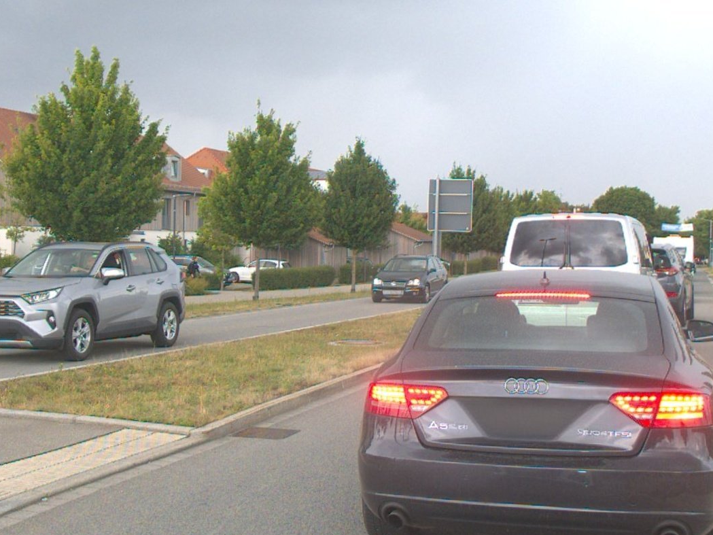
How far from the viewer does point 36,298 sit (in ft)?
48.4

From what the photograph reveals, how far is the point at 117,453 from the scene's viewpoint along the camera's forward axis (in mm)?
8249

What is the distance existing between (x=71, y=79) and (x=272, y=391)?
21.0 meters

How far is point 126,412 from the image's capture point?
9574mm

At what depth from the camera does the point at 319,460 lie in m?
8.22

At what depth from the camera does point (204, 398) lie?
426 inches

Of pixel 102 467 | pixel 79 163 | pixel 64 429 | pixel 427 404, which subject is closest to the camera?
pixel 427 404

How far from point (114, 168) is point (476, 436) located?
26896mm

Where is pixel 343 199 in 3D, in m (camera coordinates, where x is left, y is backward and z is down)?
(0.63, -51.66, -3.04)

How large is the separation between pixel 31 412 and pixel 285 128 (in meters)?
32.7

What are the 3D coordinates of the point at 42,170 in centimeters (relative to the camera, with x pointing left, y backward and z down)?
(830, -2851, -244)

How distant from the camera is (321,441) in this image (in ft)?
29.9

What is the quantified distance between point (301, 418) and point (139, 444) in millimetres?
1975

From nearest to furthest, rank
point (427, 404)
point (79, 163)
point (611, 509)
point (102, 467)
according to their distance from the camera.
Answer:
point (611, 509), point (427, 404), point (102, 467), point (79, 163)

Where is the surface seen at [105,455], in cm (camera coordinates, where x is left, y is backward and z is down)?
(189, -818, 135)

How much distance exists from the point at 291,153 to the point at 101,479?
34.3 meters

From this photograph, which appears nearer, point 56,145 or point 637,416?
point 637,416

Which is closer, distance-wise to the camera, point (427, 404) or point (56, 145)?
point (427, 404)

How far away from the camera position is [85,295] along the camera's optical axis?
15.3m

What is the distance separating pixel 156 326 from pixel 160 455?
30.2ft

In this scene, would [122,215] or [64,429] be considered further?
[122,215]

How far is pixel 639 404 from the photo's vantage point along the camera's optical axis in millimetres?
4784

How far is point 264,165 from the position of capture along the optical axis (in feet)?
133
